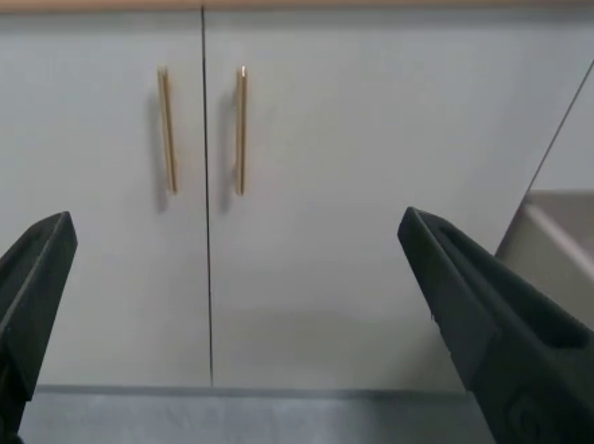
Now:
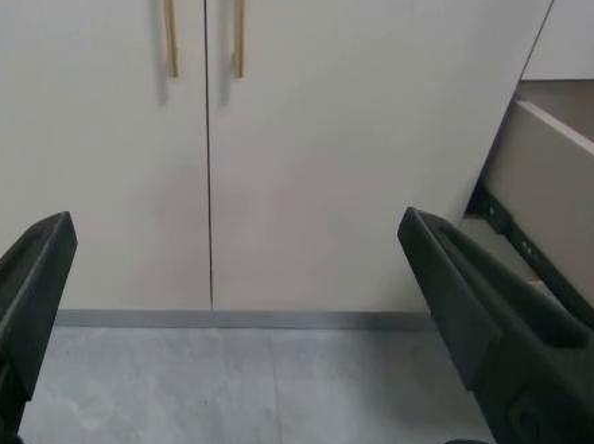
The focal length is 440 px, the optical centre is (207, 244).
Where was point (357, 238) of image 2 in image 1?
[360, 326]
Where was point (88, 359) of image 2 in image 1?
[86, 431]
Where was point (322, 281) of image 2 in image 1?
[324, 362]
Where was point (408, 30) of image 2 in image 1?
[416, 146]
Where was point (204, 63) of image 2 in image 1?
[203, 175]
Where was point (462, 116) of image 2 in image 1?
[470, 221]
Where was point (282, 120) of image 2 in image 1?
[284, 224]
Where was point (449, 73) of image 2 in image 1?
[457, 184]
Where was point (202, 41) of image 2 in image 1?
[202, 154]
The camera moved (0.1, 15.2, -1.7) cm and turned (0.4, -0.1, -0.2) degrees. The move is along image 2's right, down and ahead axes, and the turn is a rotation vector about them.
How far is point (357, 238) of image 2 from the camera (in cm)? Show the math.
Same point in image 1: (360, 326)
Lens distortion: small
Without the rotation = (360, 326) rotated by (-0.4, 0.1, 0.2) degrees = (361, 330)
Parallax in y = 330 − 238 = 92 px
Pixels from centre = 330 − 244 = 86 px
Depth = (focal length × move down − pixels from centre × move ahead) / parallax = (440 × 15.2 − 86 × (-1.7)) / 92 = (6688 − (-146.2)) / 92 = 6834.2 / 92 = 74.3 cm
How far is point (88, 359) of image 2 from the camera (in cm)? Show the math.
Same point in image 1: (86, 431)
Lens distortion: small
Without the rotation = (86, 431) rotated by (-0.4, 0.1, 0.2) degrees = (86, 434)
Parallax in y = 434 − 359 = 75 px
Pixels from centre = 434 − 244 = 190 px
Depth = (focal length × move down − pixels from centre × move ahead) / parallax = (440 × 15.2 − 190 × (-1.7)) / 75 = (6688 − (-323)) / 75 = 7011 / 75 = 93.5 cm
